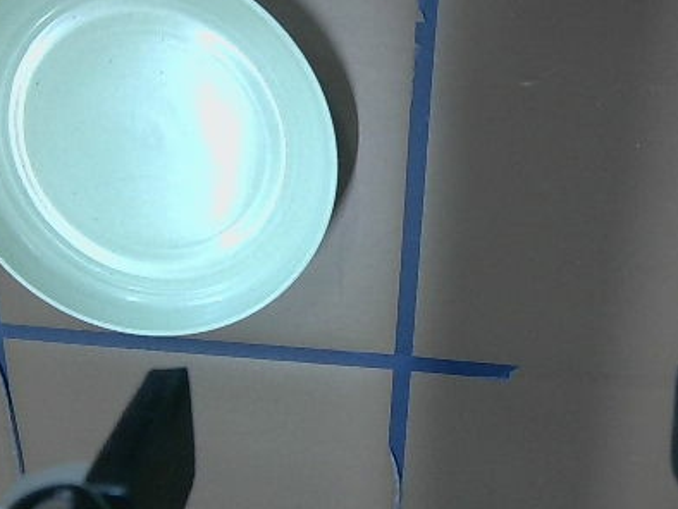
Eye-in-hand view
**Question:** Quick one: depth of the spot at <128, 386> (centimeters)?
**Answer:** 48.8 centimetres

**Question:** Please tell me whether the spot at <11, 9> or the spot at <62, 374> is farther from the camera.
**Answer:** the spot at <62, 374>

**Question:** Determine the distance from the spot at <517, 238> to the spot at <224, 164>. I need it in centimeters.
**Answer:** 15.6 centimetres

